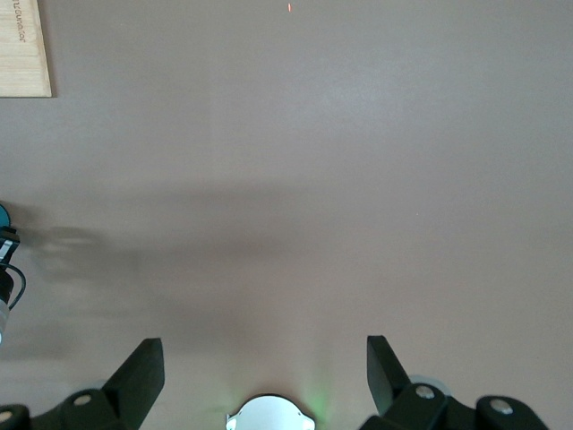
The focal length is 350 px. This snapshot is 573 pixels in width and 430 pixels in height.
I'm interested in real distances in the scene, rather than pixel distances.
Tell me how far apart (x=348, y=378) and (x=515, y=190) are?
0.48 meters

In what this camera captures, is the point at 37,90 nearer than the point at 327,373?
Yes

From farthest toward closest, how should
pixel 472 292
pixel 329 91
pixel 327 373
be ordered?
1. pixel 327 373
2. pixel 472 292
3. pixel 329 91

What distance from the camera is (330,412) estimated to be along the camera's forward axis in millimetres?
735

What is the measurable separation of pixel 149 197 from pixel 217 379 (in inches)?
15.84

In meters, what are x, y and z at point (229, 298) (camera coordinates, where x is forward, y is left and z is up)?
(0.683, 0.116, -0.162)

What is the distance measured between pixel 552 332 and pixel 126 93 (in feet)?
3.01

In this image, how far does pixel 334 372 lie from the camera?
2.336 ft

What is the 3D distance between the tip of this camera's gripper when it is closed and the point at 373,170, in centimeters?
50.0

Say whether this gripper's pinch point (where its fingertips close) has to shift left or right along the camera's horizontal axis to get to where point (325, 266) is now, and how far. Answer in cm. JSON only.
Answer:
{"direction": "right", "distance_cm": 8.0}

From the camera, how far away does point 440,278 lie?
2.152ft

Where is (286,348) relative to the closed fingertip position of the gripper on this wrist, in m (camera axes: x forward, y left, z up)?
(0.539, -0.005, -0.208)

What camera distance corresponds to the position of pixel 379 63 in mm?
574

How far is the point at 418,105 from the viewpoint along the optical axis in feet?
1.93

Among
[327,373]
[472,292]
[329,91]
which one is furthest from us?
[327,373]

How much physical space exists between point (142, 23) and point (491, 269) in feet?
2.48

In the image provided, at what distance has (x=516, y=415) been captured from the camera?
0.09 m

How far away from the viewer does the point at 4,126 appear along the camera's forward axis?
62.0 centimetres

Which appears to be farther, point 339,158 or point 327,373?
point 327,373

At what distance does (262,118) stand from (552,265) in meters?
0.60

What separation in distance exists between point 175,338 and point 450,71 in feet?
2.35

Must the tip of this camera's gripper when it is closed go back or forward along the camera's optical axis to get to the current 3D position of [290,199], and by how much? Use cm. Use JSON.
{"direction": "forward", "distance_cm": 46.9}

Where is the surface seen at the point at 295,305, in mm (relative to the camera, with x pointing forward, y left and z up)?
(681, -12, -176)

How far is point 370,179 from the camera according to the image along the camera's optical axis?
61.9 cm

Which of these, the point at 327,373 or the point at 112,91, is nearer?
the point at 112,91

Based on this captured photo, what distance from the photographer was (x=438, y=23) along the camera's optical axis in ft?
1.82

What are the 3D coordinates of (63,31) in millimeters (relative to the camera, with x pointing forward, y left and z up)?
(580, 382, 312)
